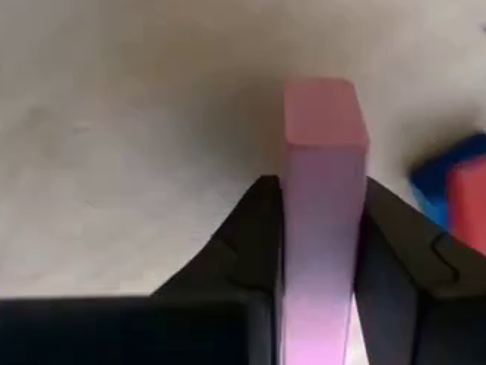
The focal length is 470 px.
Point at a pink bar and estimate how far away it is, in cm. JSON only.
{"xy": [327, 135], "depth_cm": 7.5}
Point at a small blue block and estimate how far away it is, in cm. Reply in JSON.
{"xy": [428, 176], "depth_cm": 12.3}
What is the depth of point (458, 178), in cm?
11.1
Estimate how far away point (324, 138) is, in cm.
7.4
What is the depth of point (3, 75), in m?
0.091
